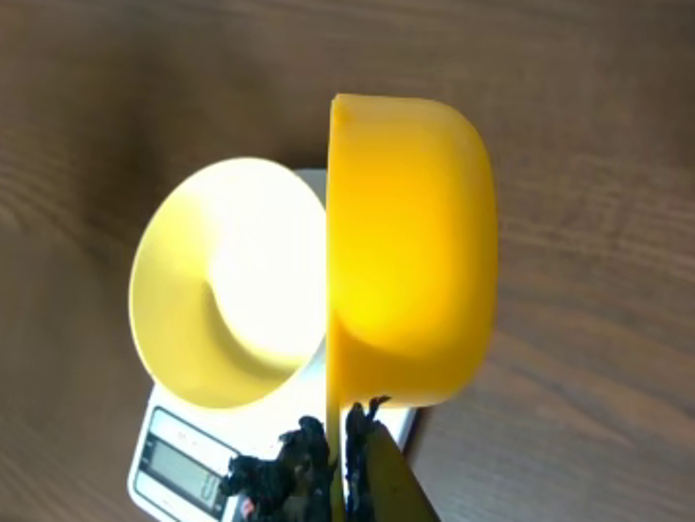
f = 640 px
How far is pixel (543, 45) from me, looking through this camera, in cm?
around 33.7 cm
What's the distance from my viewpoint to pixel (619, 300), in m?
around 0.297 m
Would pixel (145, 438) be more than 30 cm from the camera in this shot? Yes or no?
yes
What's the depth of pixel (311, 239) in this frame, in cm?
around 32.4 cm
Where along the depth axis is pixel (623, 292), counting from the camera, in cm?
around 29.7 cm
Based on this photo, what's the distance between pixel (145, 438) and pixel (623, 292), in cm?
around 27.5 cm
